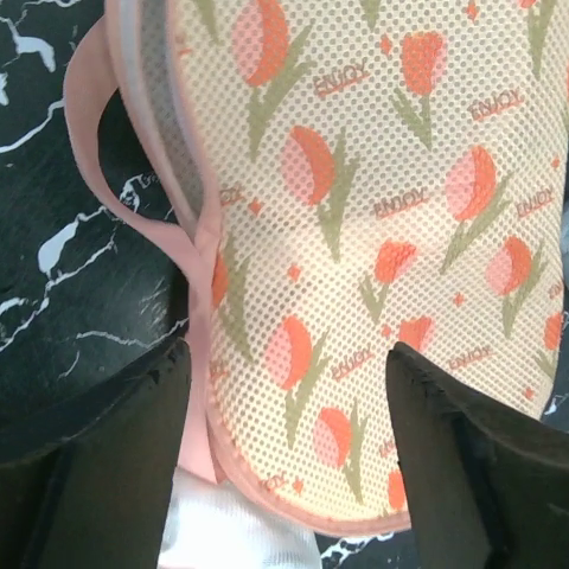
The pink strap at (x=91, y=83) would linger in the frame longest under a pan in which direction, right or left?
A) right
B) left
B
To tow the pink strap at (x=91, y=83) toward the nearer side edge of the picture, do you pull it left?
A) yes
B) no
A
